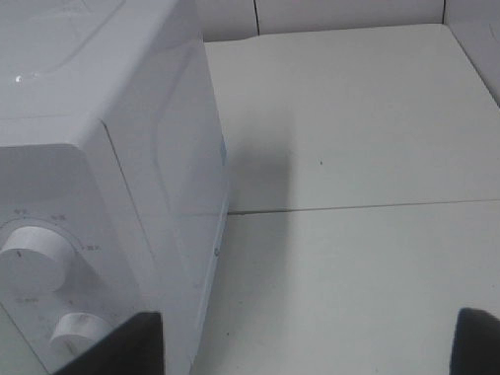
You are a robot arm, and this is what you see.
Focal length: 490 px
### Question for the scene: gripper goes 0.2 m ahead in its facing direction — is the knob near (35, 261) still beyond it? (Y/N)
N.

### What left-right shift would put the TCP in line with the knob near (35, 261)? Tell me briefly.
Should be 0.147 m left.

